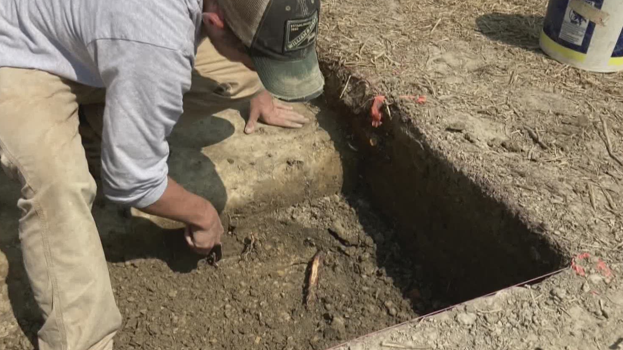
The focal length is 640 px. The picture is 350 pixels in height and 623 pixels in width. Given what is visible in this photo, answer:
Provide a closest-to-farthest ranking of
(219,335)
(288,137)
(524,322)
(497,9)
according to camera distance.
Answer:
(524,322) → (219,335) → (288,137) → (497,9)

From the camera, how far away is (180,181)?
2.86 meters

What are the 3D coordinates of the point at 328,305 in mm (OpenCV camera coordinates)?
(76, 578, 2858)

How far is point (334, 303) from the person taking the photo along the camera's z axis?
2.87 metres

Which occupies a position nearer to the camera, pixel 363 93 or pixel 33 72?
pixel 33 72

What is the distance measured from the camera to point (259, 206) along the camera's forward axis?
3012 millimetres

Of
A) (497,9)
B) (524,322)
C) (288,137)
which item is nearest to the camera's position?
(524,322)

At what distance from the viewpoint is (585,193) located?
8.10 ft

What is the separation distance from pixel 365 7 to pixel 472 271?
1.70 meters

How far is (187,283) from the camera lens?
2813mm

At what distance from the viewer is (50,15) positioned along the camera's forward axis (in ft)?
6.40

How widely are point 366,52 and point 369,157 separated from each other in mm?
542

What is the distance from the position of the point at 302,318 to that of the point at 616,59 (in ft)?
6.44

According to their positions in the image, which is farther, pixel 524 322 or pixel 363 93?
pixel 363 93

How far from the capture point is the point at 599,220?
7.71 ft

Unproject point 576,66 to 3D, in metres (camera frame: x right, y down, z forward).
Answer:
(1.31, -0.54, 3.23)

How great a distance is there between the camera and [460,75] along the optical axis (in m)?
3.14

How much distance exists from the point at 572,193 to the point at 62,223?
1.85m

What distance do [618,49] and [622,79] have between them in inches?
5.9

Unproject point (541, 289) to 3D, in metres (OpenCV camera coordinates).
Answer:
(0.74, 0.37, 2.11)

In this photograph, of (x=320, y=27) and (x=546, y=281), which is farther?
(x=320, y=27)

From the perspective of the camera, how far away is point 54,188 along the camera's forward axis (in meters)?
2.04

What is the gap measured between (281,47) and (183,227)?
133 centimetres
